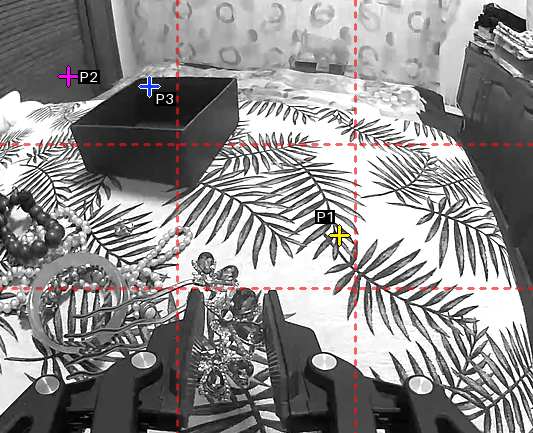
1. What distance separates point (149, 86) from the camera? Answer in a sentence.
Point (149, 86) sits 13.3 inches from the camera.
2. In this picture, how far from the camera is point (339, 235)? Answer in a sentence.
Point (339, 235) appears at a camera distance of 8.9 inches.
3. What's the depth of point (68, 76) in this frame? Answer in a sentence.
The depth of point (68, 76) is 42.0 inches.
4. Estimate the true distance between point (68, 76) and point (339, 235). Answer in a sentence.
The estimated distance from point (339, 235) to point (68, 76) is 53.8 inches.
